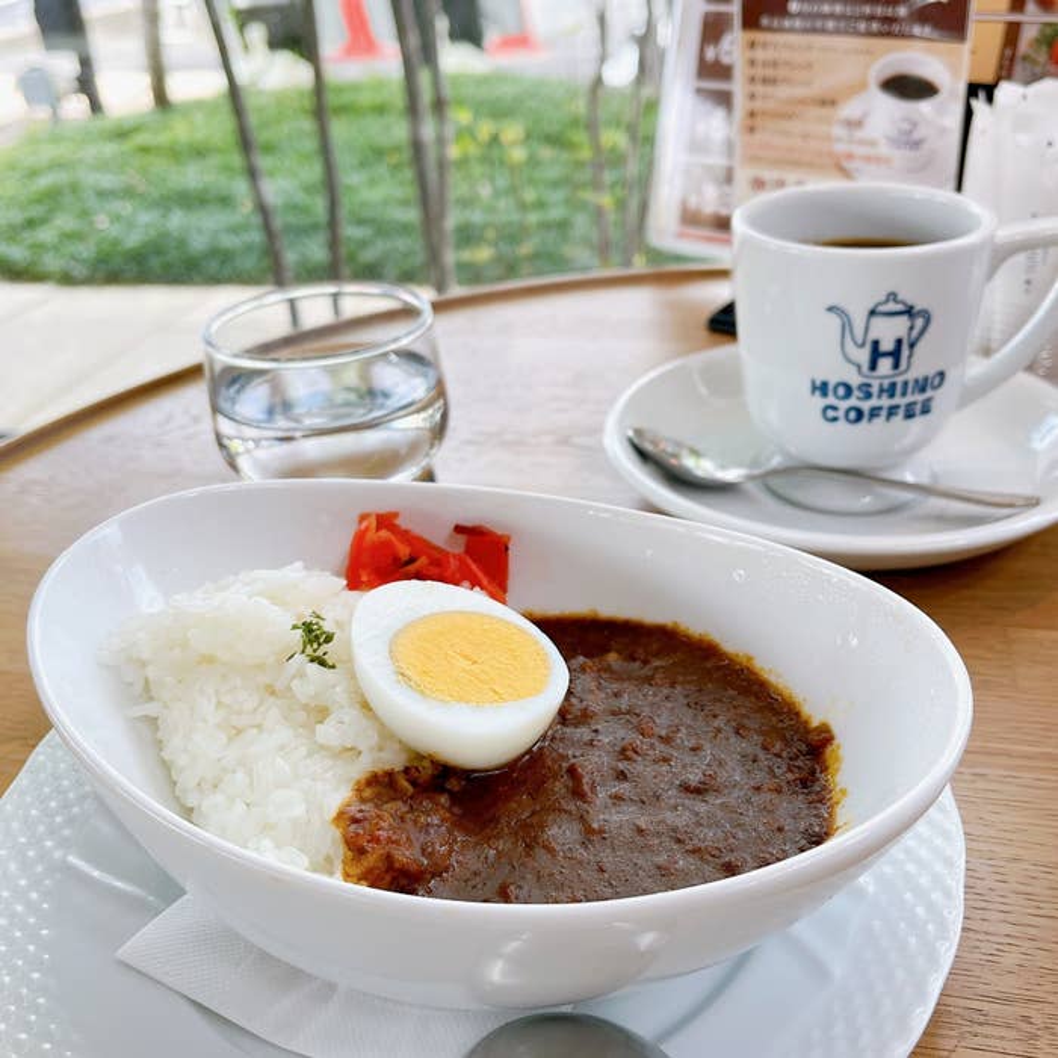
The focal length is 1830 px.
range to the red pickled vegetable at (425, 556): 48.9cm
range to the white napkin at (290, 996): 39.6cm
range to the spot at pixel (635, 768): 43.8cm
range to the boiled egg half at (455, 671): 45.8cm
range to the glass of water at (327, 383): 56.8cm
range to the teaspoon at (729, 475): 57.1cm
